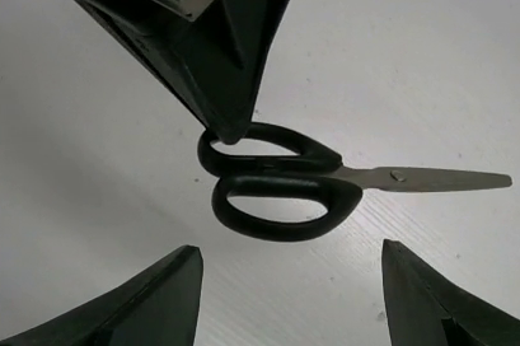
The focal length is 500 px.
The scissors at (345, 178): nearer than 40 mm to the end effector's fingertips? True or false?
false
